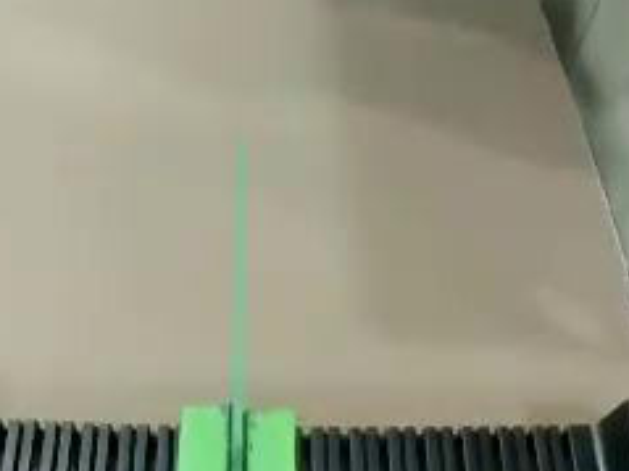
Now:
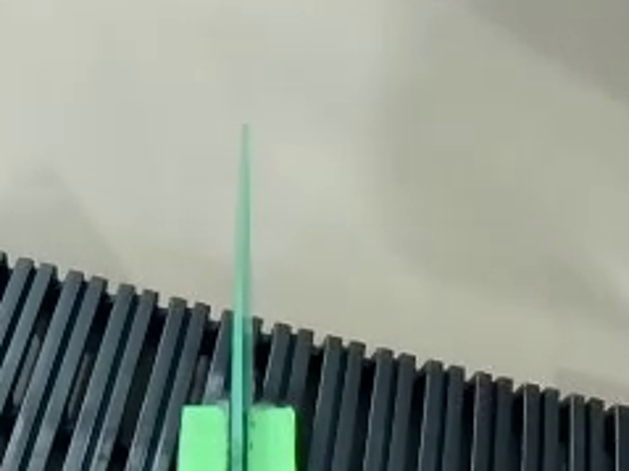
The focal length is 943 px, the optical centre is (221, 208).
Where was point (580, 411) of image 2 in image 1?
[542, 437]
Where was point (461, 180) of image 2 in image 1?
[424, 274]
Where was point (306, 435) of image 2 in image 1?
out of view
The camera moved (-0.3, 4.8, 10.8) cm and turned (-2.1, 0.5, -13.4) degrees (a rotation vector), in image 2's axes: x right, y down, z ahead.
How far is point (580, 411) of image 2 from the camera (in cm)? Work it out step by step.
Same point in image 1: (542, 437)
Lens distortion: too large to triangulate
Depth ≈ 27.2 cm
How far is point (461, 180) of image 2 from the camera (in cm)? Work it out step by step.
Same point in image 1: (424, 274)
Lens distortion: small
With the camera's turn undone = (424, 274) rotated by (2.1, -0.5, 13.4) degrees = (398, 284)
Parallax in y = 284 − 180 = 104 px
Pixels from centre = 284 − 208 = 76 px
Depth = (focal length × move down − pixels from centre × move ahead) / parallax = (943 × 4.8 − 76 × 10.8) / 104 = (4526.4 − 820.8) / 104 = 3705.6 / 104 = 35.6 cm
